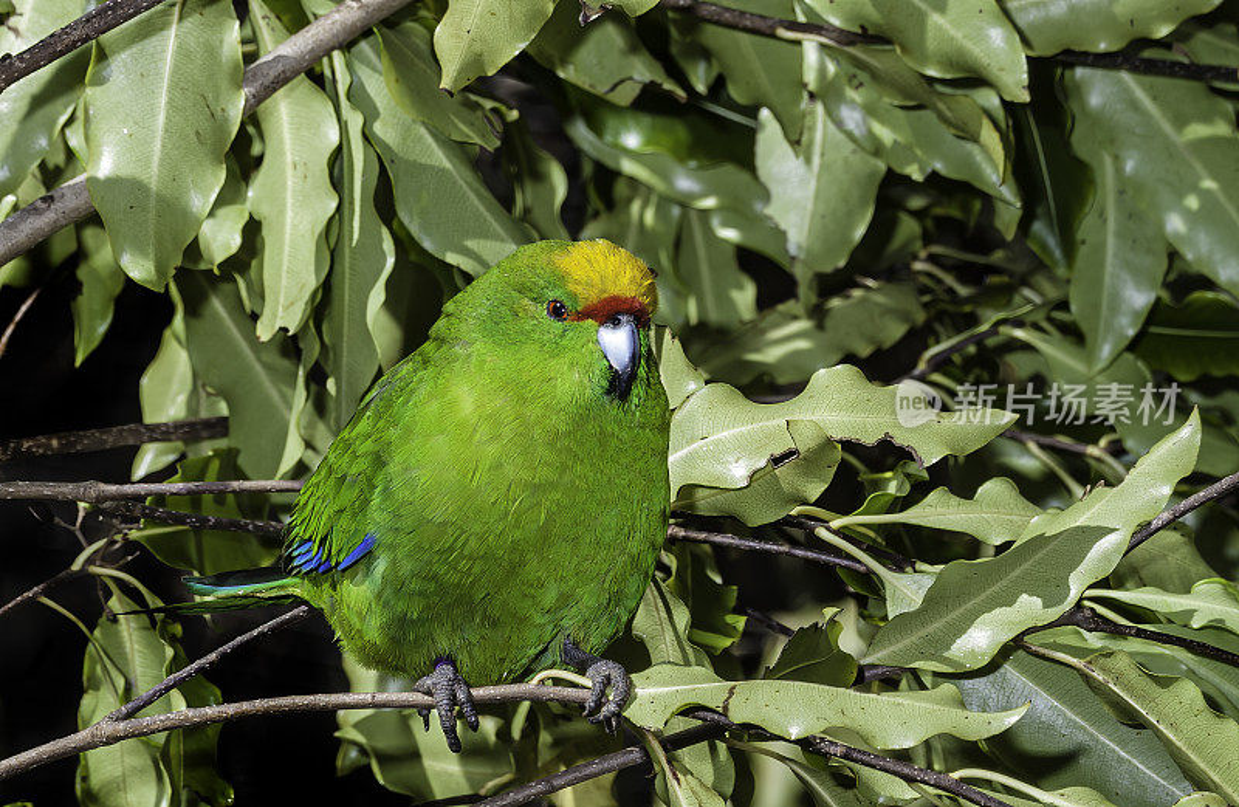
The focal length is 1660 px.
### So how far away from us is the thin twig at (205,663) in this picture?
[1] 38.2 centimeters [2] 170.3 centimeters [3] 359.6 centimeters [4] 80.6 centimeters
1

### How far would I have to move to get from the thin twig at (205,663) to the bird perched on branch at (494,487) in a straight line?
[1] 36.2 centimeters [2] 3.7 centimeters [3] 16.9 centimeters [4] 7.9 centimeters
4

### Depth check: which is nearer the camera, the green leaf at (810,708) or the surface at (264,0)?
[1] the green leaf at (810,708) [2] the surface at (264,0)
1

### Relative to the camera, is the bird perched on branch at (494,487) farther off than the surface at (361,64)?
[1] Yes [2] No
2

### Camera-to-surface at (28,420) range?
[1] 34.0 centimeters [2] 22.2 centimeters [3] 52.0 centimeters [4] 79.5 centimeters
3

### Could you estimate how far the surface at (1120,130) is from the camera?
[1] 11.3 centimeters [2] 24.7 centimeters [3] 54.3 centimeters
3

